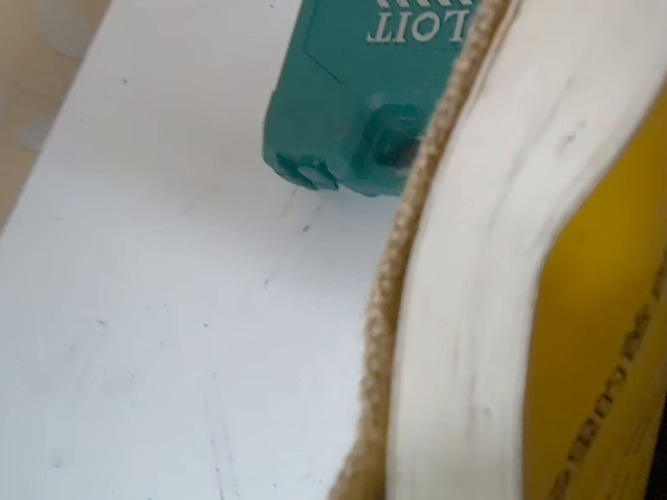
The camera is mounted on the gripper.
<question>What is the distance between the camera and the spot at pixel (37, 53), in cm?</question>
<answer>I'd estimate 64 cm.</answer>
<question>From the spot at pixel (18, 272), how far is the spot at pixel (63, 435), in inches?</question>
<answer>Roughly 6 in.</answer>
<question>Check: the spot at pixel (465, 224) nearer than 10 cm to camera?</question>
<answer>yes</answer>
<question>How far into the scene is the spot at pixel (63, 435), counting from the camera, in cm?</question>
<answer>It's 47 cm away.</answer>
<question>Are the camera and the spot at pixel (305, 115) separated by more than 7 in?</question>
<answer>yes</answer>
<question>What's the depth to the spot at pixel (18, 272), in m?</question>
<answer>I'd estimate 0.56 m.</answer>
